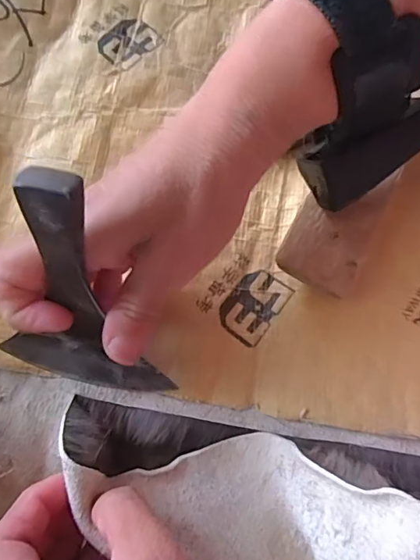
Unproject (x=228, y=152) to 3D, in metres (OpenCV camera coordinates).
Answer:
(0.007, -0.050, 0.190)

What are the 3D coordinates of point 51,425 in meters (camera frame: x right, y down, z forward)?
(-0.084, 0.077, 0.249)

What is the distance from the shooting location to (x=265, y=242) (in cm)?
28.1

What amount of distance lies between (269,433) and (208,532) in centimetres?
5.4

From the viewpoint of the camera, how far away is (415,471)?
24.3cm

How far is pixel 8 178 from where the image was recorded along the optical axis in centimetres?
28.4

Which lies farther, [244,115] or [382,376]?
[382,376]

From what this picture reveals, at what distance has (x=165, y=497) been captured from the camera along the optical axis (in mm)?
233

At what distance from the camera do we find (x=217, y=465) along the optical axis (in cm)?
24.2

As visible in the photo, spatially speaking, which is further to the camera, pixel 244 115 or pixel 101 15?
pixel 101 15

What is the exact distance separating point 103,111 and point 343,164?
15.2 centimetres

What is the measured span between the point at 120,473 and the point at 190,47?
0.267m

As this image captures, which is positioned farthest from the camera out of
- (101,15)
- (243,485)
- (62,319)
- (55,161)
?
(101,15)

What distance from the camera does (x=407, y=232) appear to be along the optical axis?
0.911 ft

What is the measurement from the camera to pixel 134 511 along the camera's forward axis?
0.194 m

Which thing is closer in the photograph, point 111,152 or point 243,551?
point 243,551

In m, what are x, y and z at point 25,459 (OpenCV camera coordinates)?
(-0.095, 0.093, 0.244)

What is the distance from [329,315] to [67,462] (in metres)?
0.151

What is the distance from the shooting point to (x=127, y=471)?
0.772ft

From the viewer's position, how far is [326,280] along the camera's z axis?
0.817 ft

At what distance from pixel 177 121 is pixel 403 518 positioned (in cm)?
18.5

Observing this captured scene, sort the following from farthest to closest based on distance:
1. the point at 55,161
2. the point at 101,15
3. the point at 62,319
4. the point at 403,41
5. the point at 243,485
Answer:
the point at 101,15 > the point at 55,161 > the point at 243,485 > the point at 62,319 > the point at 403,41

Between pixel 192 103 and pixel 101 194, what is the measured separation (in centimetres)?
5.3
